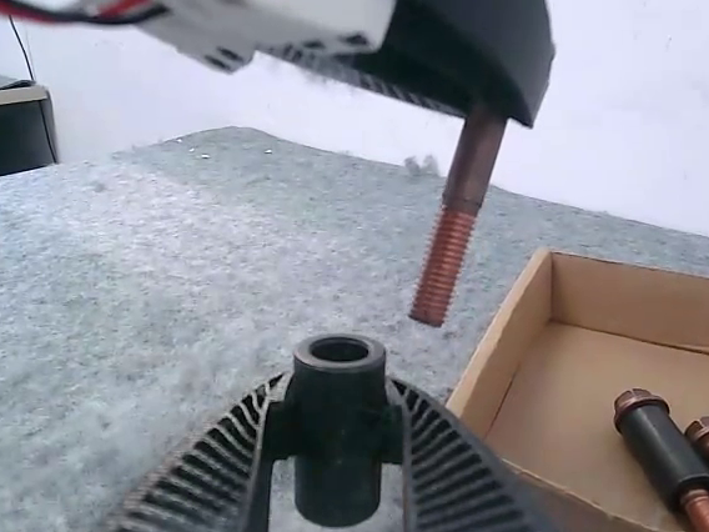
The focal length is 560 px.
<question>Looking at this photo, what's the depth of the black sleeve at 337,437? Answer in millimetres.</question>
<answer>roughly 111 millimetres</answer>
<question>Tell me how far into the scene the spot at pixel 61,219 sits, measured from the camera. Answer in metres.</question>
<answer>roughly 0.45 metres</answer>
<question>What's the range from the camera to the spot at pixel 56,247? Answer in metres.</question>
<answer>roughly 0.40 metres</answer>
